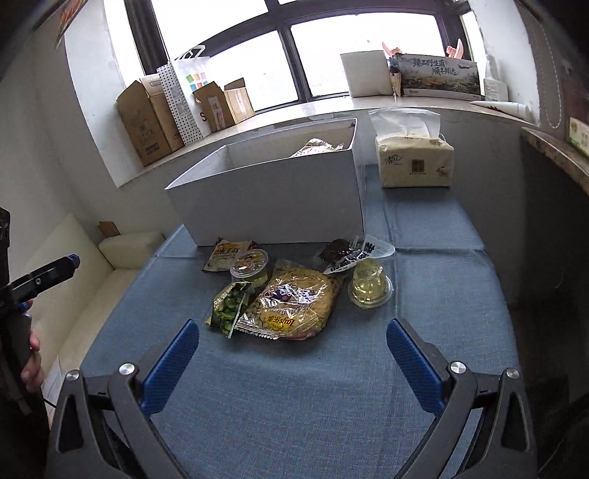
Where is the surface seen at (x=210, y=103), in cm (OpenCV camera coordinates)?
(-32.5, -61.3, 72.5)

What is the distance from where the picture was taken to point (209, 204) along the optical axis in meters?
0.305

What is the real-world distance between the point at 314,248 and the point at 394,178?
19.5cm

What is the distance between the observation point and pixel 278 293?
228mm

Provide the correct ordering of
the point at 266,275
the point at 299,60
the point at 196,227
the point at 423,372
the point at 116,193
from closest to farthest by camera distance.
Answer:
the point at 423,372, the point at 266,275, the point at 196,227, the point at 299,60, the point at 116,193

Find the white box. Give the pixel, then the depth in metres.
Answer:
(272, 199), 0.271 metres

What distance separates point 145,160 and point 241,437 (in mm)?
1107

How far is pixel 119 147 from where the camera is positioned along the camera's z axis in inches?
28.23

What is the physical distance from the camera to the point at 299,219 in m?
0.283

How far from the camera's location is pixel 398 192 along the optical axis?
341 mm

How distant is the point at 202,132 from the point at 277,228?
2.449ft

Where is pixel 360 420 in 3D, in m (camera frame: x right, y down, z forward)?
(0.053, 0.125, 0.133)

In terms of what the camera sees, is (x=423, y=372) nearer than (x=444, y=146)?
Yes

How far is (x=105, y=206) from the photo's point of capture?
2.841ft

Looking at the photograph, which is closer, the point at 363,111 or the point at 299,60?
the point at 363,111

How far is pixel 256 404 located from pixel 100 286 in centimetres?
132.9

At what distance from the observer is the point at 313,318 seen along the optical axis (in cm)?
19.7

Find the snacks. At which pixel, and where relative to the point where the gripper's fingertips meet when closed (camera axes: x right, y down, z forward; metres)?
(290,300), offset (-0.001, 0.008, 0.089)

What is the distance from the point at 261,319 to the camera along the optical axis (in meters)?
0.211
